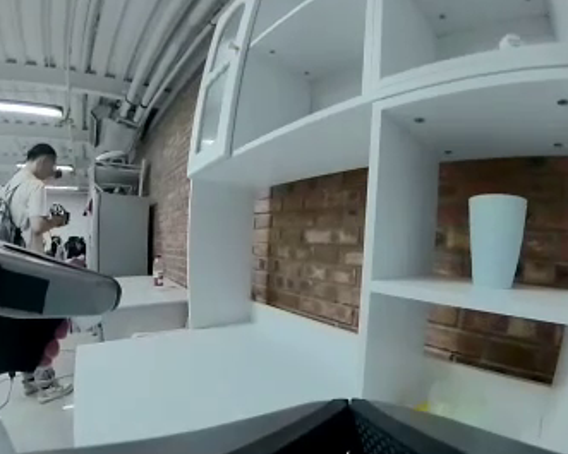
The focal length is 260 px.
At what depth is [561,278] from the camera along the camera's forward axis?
0.302m

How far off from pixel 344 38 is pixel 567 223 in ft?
2.166

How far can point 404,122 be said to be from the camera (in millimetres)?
339

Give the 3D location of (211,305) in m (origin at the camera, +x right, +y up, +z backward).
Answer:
(-0.261, -0.269, -0.902)

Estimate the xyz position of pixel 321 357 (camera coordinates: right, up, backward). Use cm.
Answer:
(8.9, -34.4, -62.6)

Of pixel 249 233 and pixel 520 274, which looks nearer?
pixel 520 274

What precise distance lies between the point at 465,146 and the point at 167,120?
9.832 ft

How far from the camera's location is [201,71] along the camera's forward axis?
2.085 meters

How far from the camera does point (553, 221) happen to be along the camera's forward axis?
1.078ft

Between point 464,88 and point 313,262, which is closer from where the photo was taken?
point 464,88

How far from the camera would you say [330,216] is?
2.619ft

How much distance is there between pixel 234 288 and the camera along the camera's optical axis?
0.958 m

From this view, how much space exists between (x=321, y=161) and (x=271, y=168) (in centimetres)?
15.8

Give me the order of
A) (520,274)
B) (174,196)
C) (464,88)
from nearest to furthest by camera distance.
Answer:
1. (464,88)
2. (520,274)
3. (174,196)

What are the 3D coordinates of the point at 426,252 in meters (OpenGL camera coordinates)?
(0.251, -0.040, -0.412)

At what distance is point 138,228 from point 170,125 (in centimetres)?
104.5

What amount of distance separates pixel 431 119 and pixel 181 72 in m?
2.733

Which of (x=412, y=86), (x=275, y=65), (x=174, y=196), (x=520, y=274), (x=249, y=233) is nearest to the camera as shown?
(x=412, y=86)

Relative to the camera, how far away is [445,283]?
312 millimetres

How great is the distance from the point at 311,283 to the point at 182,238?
4.461 ft

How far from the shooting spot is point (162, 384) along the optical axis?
0.487m

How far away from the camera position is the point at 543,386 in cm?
23.9
